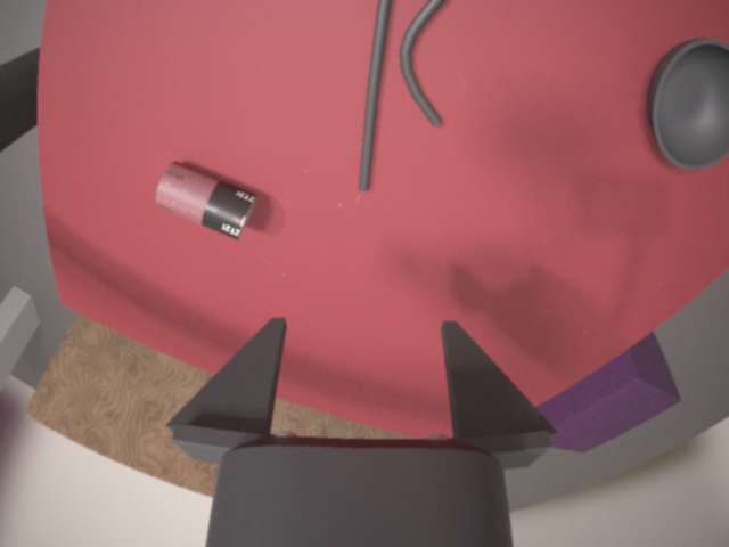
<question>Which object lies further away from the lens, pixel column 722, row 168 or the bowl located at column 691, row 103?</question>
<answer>Probably pixel column 722, row 168.</answer>
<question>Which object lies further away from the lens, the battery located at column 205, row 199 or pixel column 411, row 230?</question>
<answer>Probably pixel column 411, row 230.</answer>
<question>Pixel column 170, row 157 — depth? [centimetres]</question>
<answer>It's roughly 22.7 centimetres from the lens.</answer>
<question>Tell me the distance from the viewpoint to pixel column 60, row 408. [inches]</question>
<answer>It's about 14.3 inches away.</answer>
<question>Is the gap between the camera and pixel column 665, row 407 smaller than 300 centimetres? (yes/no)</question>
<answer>yes</answer>
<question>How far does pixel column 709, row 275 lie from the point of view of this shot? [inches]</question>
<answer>Somewhere near 10.1 inches.</answer>
